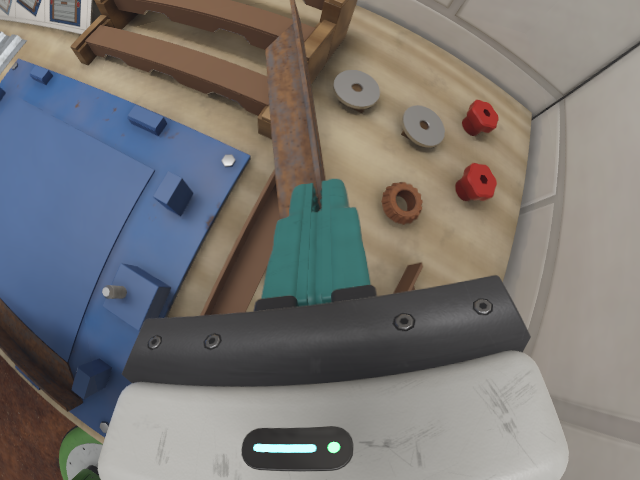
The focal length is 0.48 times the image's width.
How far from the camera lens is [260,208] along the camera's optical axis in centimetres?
25.9

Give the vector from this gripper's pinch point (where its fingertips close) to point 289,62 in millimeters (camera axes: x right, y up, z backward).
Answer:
(-23, 111, -42)

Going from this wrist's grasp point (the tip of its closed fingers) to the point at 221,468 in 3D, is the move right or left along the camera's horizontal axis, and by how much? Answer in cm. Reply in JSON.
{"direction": "left", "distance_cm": 1.8}

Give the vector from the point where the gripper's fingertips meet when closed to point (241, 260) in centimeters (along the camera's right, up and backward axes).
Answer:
(-6.9, -3.5, -10.6)

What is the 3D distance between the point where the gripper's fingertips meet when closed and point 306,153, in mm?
47

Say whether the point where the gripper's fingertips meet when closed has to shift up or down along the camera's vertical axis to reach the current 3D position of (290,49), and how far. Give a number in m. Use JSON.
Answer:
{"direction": "up", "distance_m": 0.125}

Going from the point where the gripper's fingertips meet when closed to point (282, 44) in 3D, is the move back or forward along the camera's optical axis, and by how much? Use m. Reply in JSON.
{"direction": "forward", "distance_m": 0.046}

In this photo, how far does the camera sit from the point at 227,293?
25.1 cm

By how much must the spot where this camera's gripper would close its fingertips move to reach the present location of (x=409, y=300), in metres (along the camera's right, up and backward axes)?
(0.018, -0.030, 0.088)

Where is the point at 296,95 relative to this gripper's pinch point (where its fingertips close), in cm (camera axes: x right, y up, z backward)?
(-1.7, 8.0, -3.7)

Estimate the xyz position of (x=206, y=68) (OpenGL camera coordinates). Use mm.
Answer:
(-111, 168, -252)

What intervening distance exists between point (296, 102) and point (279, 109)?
1.2 centimetres

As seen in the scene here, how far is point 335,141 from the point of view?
294mm

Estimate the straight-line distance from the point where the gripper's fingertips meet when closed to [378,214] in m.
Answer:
0.146

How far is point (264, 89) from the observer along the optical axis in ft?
0.841

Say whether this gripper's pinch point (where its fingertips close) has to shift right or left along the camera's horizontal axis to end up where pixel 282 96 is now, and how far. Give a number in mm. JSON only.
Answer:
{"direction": "left", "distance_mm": 27}

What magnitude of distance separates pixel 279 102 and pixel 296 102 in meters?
0.012

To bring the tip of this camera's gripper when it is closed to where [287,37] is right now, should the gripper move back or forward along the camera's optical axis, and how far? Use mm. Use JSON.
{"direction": "forward", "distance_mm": 46}

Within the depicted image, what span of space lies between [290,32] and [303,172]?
0.123 metres

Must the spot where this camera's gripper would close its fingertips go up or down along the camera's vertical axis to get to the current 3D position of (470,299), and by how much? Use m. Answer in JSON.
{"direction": "down", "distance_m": 0.030}
